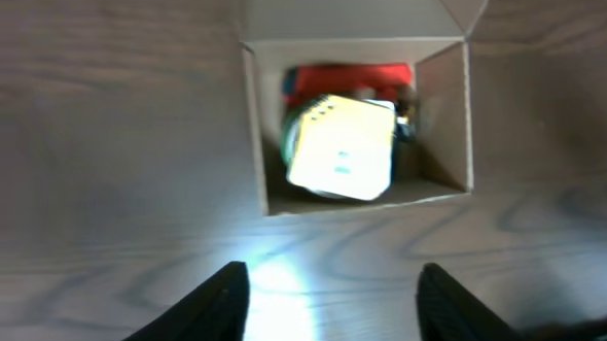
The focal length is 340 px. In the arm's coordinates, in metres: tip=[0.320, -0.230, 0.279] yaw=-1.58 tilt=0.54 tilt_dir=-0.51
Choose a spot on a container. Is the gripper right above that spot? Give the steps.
Container: pixel (453, 121)
Where the gripper would land: (259, 194)
Gap right in the picture ≈ 0.173 m
Gap up in the picture ≈ 0.076 m
Picture right, in the arm's axes = (cos(yaw), sin(yaw)) = (cos(-1.58), sin(-1.58)) = (-0.009, -1.000)
Picture up, in the arm's axes = (-sin(yaw), cos(yaw)) = (1.000, -0.009)
Move = gap right · picture right + gap up · picture up = 0.173 · (-0.009, -1.000) + 0.076 · (1.000, -0.009) = (0.074, -0.174) m
Goal = tip + move = (0.320, -0.230) + (0.074, -0.174) = (0.394, -0.404) m
Length of the move = √(0.074² + (-0.174)²) = 0.189 m
Lined up (within 0.02 m)? 0.189 ≥ 0.02, so no
